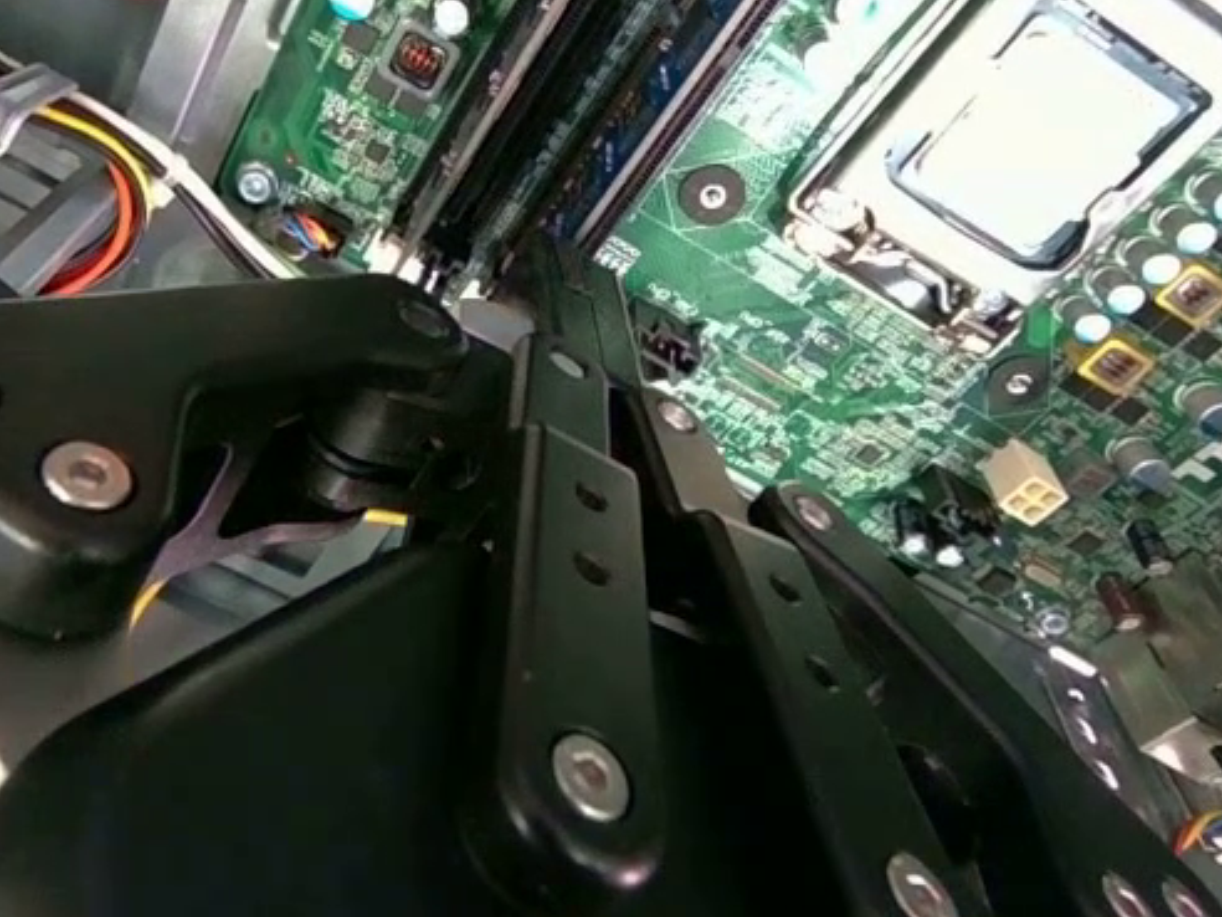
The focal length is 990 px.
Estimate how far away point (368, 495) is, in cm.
11.8
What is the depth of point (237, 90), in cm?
18.6
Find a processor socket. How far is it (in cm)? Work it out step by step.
Pixel: (1064, 75)
Opposite edges: (896, 35), (1154, 194)
Size in the image = √((1154 − 896)² + (194 − 35)²) = 303 px
Actual size ≈ 5.3 cm
Distance from the camera = focal length × actual size / size in the image = 990 × 5.3 / 303 = 17.3 cm
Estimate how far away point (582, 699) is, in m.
0.072
